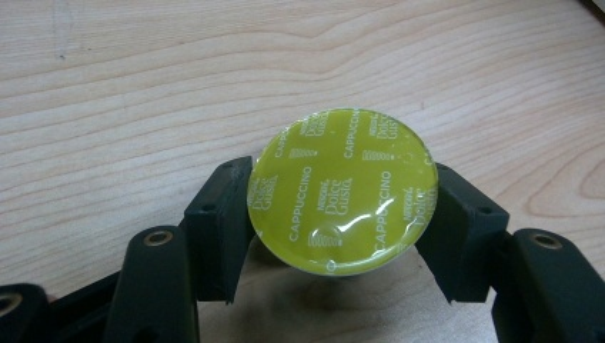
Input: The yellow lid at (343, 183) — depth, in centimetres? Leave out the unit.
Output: 8.4
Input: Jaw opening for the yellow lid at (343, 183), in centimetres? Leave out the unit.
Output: 5.3
